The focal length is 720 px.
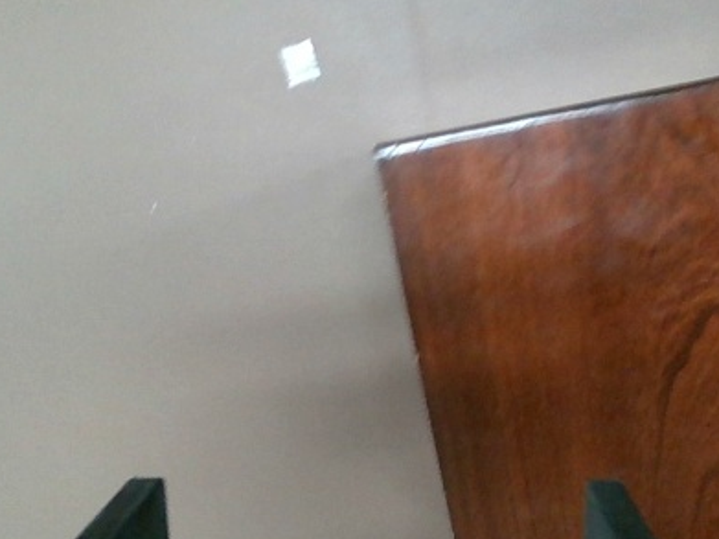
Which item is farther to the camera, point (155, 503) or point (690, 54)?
point (690, 54)

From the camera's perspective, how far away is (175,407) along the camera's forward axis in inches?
24.34

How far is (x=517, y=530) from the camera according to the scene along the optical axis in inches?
15.42

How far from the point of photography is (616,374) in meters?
0.371

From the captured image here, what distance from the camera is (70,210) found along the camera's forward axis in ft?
1.949

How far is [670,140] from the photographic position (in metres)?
0.347

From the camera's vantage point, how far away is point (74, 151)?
0.584 metres

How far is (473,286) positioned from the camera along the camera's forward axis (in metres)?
0.369

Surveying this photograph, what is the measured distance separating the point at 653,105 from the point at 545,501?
0.712 ft

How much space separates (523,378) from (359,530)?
31.5 cm

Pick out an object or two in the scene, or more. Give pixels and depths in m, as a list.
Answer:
- box [662, 363]: 0.368 m

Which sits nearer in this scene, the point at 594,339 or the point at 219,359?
the point at 594,339

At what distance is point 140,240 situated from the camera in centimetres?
59.4

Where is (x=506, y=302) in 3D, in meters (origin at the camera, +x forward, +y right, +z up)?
(0.369, 0.077, -0.017)

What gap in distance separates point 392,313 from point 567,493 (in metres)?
0.236

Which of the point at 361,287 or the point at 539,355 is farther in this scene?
the point at 361,287

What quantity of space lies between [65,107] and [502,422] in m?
0.426

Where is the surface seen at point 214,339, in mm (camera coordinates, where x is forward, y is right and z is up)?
(604, -121, -58)
